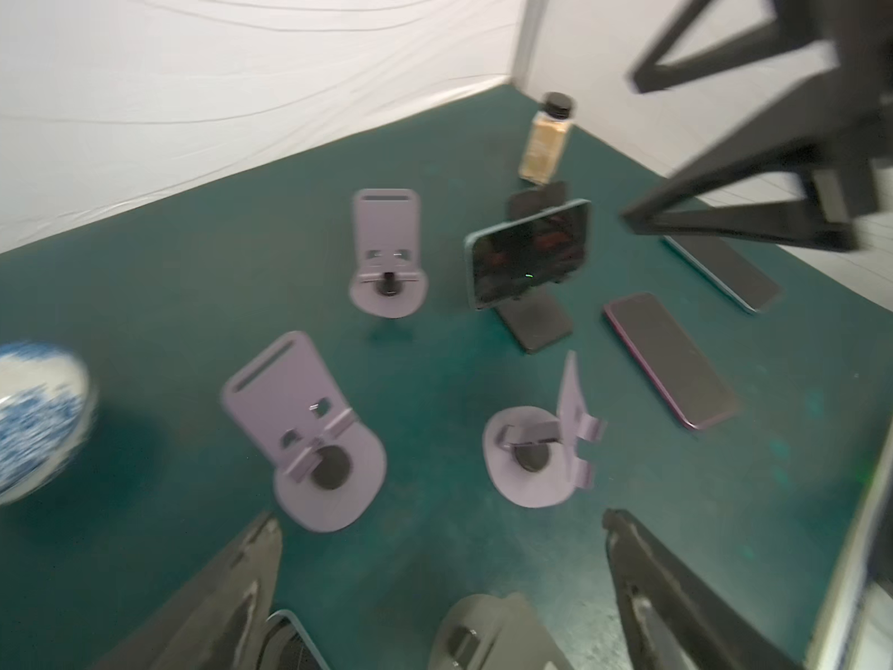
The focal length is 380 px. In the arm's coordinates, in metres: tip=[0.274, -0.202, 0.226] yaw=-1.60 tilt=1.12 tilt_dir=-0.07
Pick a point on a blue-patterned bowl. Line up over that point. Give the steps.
Blue-patterned bowl: pixel (3, 408)
Where the gripper would land: (408, 598)
Gap right in the image ≈ -0.323 m
Gap up in the image ≈ 0.113 m
Image right, in the arm's axes = (cos(yaw), sin(yaw)) = (cos(-1.60), sin(-1.60)) = (-0.029, -1.000)
Image up, in the arm's axes = (-sin(yaw), cos(yaw)) = (1.000, -0.029)
Move = gap right × image right + gap up × image up = -0.323 × (-0.029, -1.000) + 0.113 × (1.000, -0.029) = (0.122, 0.320) m
Goal = tip + move = (0.274, -0.202) + (0.122, 0.320) = (0.396, 0.118) m
Distance to move = √(0.122² + 0.320²) = 0.342 m
Lined up before the move (within 0.02 m)? 0.342 ≥ 0.02, so no
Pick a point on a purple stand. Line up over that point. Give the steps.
Purple stand: pixel (282, 398)
Where the gripper would land: (408, 598)
Gap right in the image ≈ -0.087 m
Gap up in the image ≈ 0.093 m
Image right, in the arm's axes = (cos(yaw), sin(yaw)) = (cos(-1.60), sin(-1.60)) = (-0.029, -1.000)
Image up, in the arm's axes = (-sin(yaw), cos(yaw)) = (1.000, -0.029)
Move = gap right × image right + gap up × image up = -0.087 × (-0.029, -1.000) + 0.093 × (1.000, -0.029) = (0.096, 0.084) m
Goal = tip + move = (0.274, -0.202) + (0.096, 0.084) = (0.370, -0.118) m
Distance to move = √(0.096² + 0.084²) = 0.128 m
Lined up before the move (within 0.02 m)? 0.128 ≥ 0.02, so no
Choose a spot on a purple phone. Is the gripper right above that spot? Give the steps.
Purple phone: pixel (677, 366)
Where the gripper would land: (408, 598)
Gap right in the image ≈ 0.273 m
Gap up in the image ≈ 0.187 m
Image right, in the arm's axes = (cos(yaw), sin(yaw)) = (cos(-1.60), sin(-1.60)) = (-0.029, -1.000)
Image up, in the arm's axes = (-sin(yaw), cos(yaw)) = (1.000, -0.029)
Move = gap right × image right + gap up × image up = 0.273 × (-0.029, -1.000) + 0.187 × (1.000, -0.029) = (0.179, -0.278) m
Goal = tip + move = (0.274, -0.202) + (0.179, -0.278) = (0.453, -0.480) m
Distance to move = √(0.179² + (-0.278)²) = 0.331 m
Lined up (within 0.02 m)? 0.331 ≥ 0.02, so no
